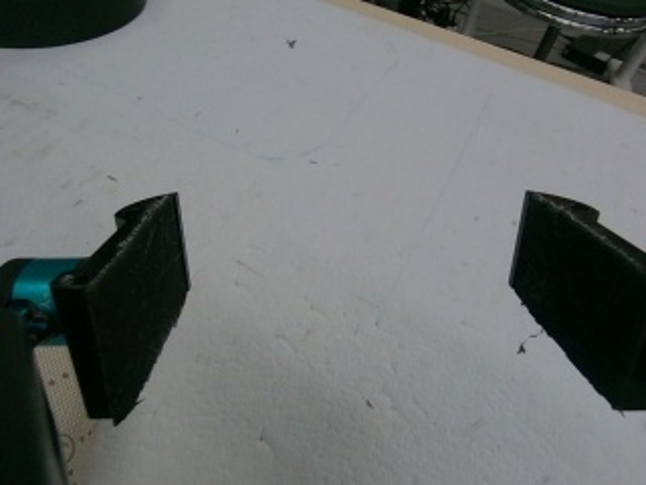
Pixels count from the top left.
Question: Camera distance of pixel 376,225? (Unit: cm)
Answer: ~21.6 centimeters

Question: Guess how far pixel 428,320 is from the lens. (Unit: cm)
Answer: ~18.5 centimeters

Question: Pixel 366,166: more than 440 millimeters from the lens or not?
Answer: no

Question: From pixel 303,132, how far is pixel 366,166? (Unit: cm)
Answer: ~4.4 centimeters

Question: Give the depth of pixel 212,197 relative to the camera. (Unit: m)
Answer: ~0.217 meters

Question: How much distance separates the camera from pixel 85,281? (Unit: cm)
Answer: ~6.9 centimeters

